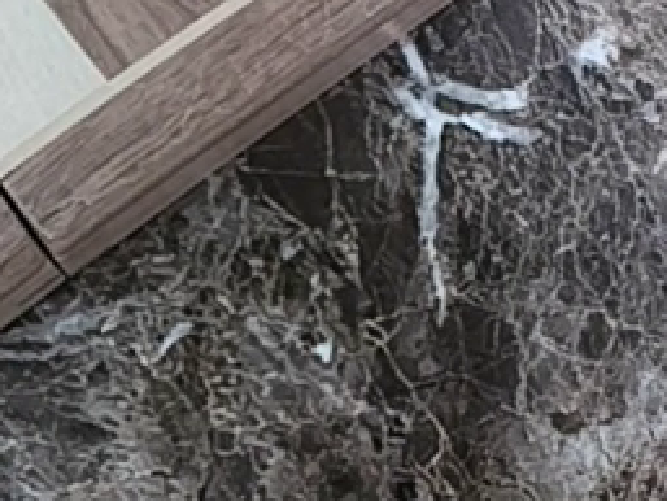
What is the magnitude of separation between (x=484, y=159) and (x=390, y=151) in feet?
0.072

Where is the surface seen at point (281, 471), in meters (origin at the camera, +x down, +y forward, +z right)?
(0.046, 0.180, -0.010)

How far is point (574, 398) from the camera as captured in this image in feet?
0.634

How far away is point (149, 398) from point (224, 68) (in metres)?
0.068

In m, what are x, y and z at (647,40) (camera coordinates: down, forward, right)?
(-0.053, 0.213, 0.080)

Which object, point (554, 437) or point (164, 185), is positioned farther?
point (554, 437)

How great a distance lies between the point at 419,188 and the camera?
196 millimetres

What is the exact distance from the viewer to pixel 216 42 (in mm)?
167

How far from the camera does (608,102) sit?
0.682ft

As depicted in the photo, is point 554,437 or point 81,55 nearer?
point 81,55

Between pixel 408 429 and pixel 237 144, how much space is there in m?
0.070

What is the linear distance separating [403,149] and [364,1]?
37 mm

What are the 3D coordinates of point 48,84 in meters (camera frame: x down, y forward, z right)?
(-0.031, 0.160, -0.054)

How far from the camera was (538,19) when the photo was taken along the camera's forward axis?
209 mm

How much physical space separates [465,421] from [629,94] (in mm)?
89

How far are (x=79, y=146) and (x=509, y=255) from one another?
0.096 m

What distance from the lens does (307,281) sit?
0.188 m

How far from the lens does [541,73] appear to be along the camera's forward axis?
20.6 centimetres

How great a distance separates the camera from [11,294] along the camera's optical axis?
0.507ft

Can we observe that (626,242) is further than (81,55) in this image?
Yes

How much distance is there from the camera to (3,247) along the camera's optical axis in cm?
15.3
